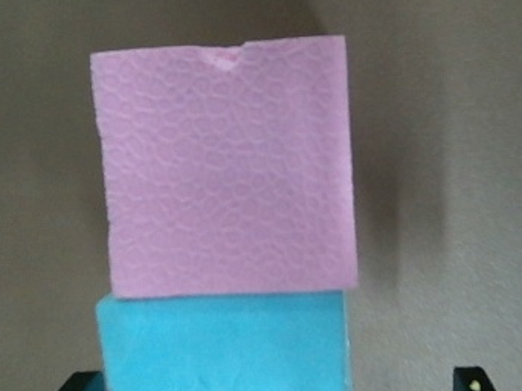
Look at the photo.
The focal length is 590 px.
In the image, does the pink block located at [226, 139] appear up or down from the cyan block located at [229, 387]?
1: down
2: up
2
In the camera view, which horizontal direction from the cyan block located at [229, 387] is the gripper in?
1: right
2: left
1
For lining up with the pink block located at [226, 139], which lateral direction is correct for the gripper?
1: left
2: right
1
